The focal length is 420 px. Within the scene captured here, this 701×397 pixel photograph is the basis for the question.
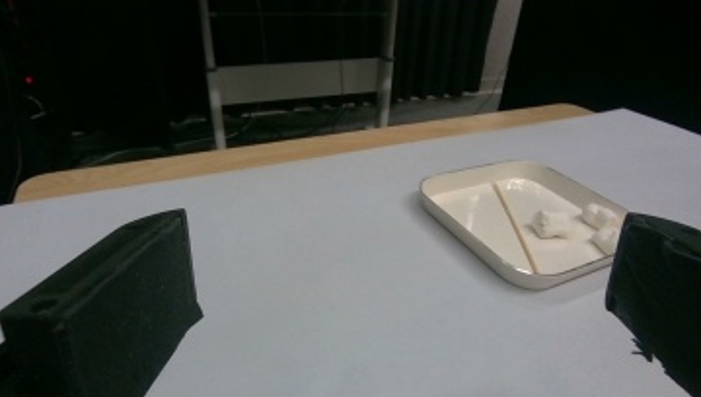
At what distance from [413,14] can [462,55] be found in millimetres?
435

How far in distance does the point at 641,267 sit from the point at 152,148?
6.180 ft

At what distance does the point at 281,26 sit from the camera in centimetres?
180.3

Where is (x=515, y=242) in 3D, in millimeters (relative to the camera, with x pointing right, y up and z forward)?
(132, -35, 334)

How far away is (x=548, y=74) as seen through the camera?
1.366 meters

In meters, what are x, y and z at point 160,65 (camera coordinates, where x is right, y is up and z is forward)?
(-0.665, 0.467, 1.506)

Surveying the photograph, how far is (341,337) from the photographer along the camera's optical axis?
247mm

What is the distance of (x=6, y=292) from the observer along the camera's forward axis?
26.9 cm

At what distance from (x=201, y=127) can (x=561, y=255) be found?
202.7 centimetres

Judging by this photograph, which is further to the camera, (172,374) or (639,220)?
(172,374)

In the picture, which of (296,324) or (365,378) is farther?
(296,324)

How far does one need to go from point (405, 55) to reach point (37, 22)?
162.0 cm

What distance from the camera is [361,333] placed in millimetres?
250

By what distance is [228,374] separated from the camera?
0.223 meters

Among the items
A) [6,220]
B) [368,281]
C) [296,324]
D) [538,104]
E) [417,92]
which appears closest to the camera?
[296,324]

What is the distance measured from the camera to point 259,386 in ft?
0.715

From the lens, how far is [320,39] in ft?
6.212

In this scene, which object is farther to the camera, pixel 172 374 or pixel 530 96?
pixel 530 96

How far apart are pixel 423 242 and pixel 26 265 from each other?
28.2 cm

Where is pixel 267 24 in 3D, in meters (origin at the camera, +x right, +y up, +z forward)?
(-0.343, 0.724, 1.782)

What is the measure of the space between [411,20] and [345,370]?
226.1 cm

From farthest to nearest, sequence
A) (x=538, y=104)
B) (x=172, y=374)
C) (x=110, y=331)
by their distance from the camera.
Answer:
(x=538, y=104), (x=172, y=374), (x=110, y=331)

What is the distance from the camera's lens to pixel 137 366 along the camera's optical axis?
68 mm
